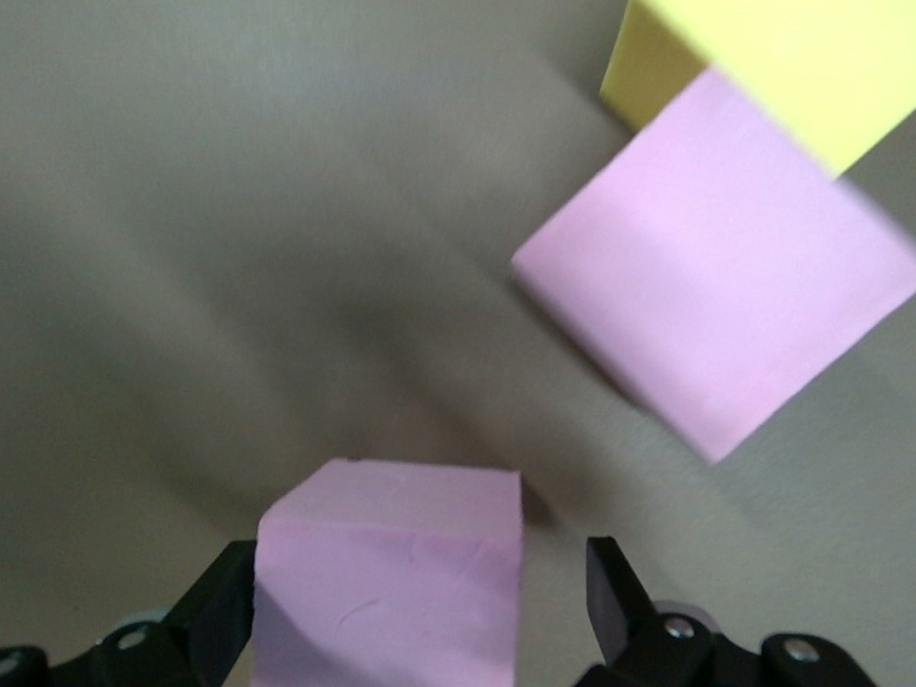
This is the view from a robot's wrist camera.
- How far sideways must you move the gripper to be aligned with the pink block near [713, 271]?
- It comes to 6.4 cm to the right.
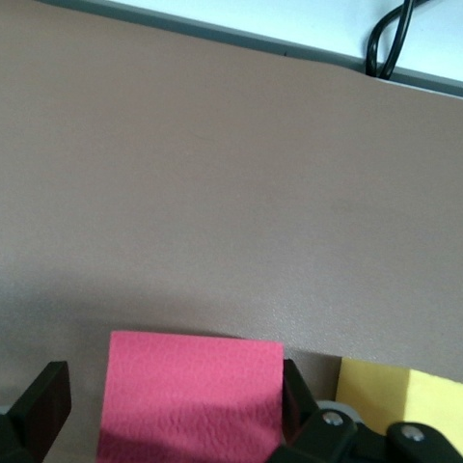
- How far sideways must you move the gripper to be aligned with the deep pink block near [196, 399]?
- It comes to 1.0 cm to the right.
